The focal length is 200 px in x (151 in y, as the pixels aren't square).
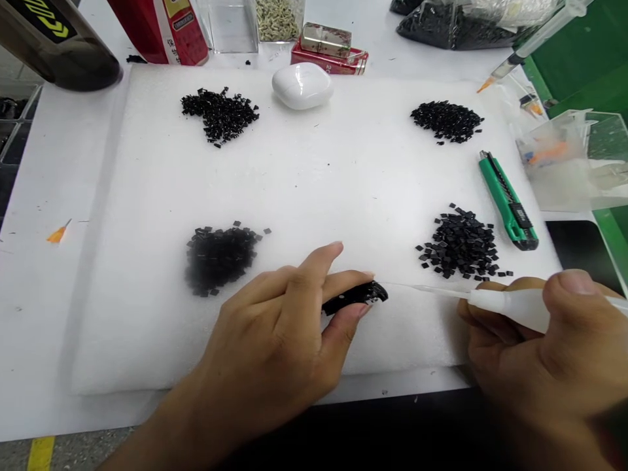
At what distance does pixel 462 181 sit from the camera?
0.729 ft

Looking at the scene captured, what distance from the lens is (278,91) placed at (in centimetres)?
19.8

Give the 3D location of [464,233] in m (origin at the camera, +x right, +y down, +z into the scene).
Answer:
(0.136, -0.002, 0.196)

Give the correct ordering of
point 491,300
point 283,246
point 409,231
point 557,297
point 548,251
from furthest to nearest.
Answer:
1. point 548,251
2. point 409,231
3. point 283,246
4. point 491,300
5. point 557,297

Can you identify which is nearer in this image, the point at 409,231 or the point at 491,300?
the point at 491,300

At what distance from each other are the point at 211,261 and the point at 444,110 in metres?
0.308

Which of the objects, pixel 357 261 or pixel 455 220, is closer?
pixel 357 261

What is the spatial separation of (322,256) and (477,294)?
0.341ft

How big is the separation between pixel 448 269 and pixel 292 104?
10.16 inches

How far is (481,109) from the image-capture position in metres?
0.251

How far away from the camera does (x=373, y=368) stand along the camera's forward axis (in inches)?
6.45

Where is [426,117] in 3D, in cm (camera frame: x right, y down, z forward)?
(12.0, -17.0, 23.0)

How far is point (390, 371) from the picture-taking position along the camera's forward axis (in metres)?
0.166

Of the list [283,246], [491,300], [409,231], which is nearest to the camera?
[491,300]

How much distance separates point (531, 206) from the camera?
23.0 centimetres

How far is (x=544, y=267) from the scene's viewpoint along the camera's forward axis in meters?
0.213

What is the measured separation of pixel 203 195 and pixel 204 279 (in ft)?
0.320

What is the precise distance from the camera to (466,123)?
23.2 cm

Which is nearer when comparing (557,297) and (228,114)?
(557,297)

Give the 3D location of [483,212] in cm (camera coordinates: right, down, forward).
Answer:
(16.7, -3.0, 21.5)

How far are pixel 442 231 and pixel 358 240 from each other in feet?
0.266

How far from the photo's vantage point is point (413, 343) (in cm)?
17.4

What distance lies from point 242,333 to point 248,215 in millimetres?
118
